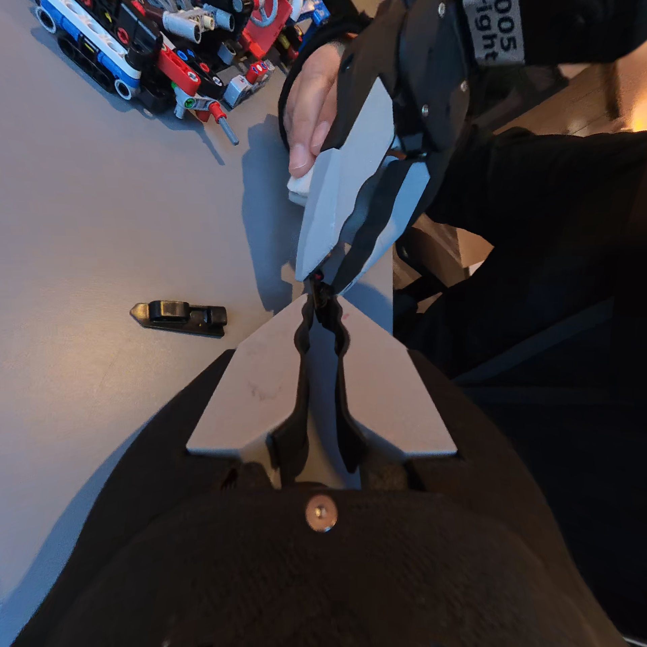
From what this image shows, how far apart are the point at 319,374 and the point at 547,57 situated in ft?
0.652

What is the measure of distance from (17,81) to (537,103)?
4.387 feet

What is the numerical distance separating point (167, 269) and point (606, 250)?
0.342 m

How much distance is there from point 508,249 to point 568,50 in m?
0.221

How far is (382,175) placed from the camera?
166mm

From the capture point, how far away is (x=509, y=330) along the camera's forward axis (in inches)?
10.91

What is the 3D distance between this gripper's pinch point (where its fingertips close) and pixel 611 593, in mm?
287

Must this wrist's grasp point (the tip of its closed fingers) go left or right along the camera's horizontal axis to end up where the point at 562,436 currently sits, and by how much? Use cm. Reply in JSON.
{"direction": "right", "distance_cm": 19.6}

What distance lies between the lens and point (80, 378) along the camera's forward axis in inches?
3.82

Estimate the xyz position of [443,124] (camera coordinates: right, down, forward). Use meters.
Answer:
(0.071, -0.118, 0.161)

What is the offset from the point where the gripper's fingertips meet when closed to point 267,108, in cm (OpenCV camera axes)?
(-4.7, -16.6, 7.6)

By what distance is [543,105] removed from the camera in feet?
13.108

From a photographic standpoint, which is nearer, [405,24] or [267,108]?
[405,24]

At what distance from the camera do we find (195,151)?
6.43 inches

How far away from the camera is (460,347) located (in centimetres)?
31.0

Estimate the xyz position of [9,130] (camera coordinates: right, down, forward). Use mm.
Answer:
(-121, -74, 105)

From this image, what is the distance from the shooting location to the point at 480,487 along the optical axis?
0.188 feet

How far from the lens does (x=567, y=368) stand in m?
0.234

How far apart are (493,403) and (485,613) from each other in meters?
0.264

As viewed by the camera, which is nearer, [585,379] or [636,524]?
[636,524]

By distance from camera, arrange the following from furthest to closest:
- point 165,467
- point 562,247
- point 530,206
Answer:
point 530,206
point 562,247
point 165,467

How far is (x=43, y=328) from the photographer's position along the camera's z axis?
94 mm

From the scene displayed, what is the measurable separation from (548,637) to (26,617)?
0.124 metres

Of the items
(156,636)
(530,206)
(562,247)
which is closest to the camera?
(156,636)

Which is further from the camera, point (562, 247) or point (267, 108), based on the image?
point (562, 247)

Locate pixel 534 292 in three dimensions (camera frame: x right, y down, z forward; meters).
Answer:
(0.208, -0.031, 0.267)

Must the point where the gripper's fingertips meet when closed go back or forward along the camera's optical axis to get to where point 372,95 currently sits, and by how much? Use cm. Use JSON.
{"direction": "back", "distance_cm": 2.4}
